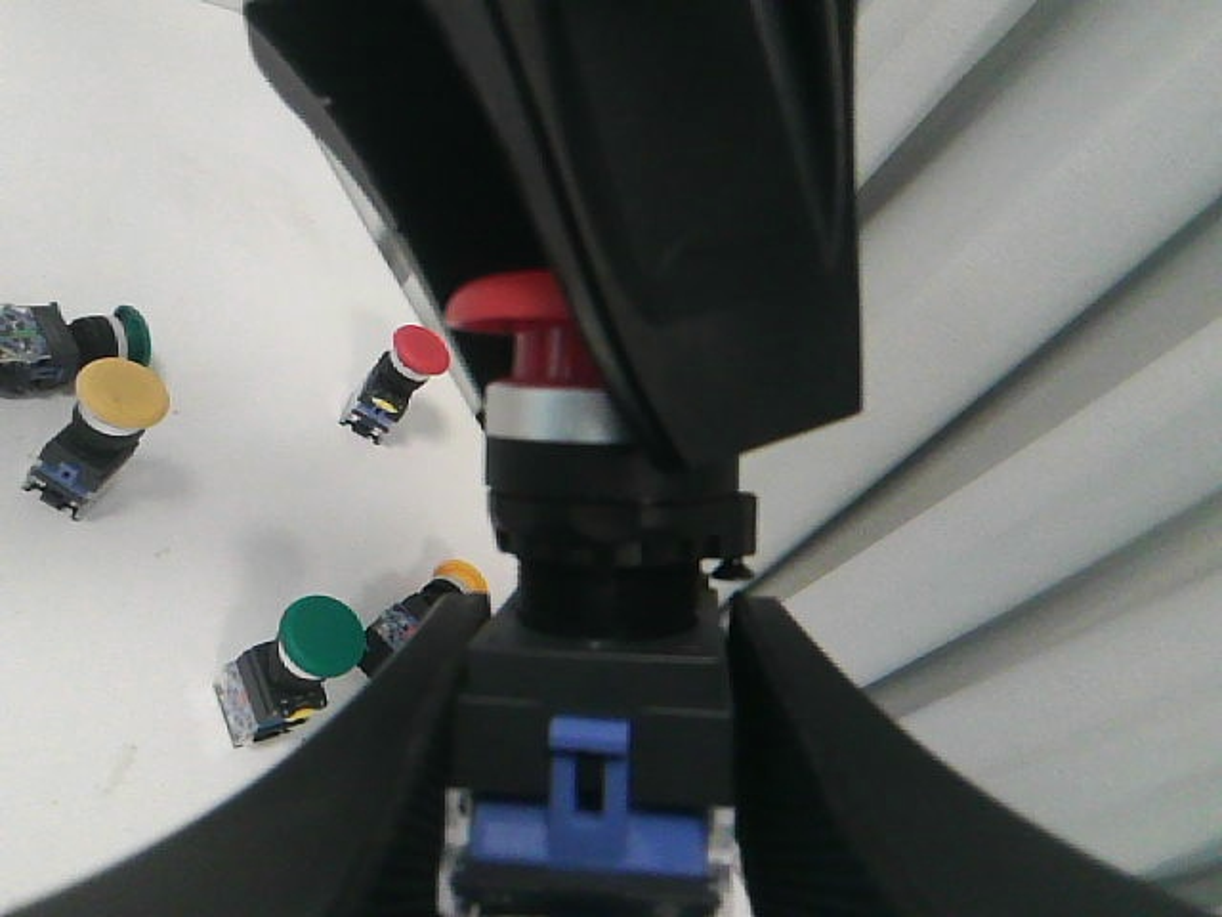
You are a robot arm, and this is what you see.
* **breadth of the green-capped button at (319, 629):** 37 mm
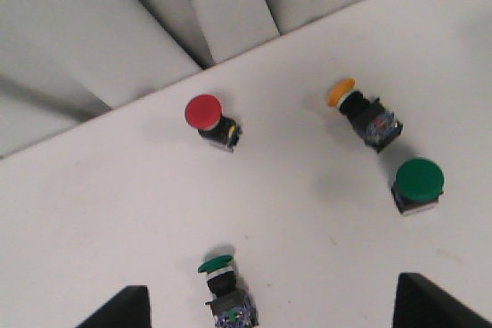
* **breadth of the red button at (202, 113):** 37 mm
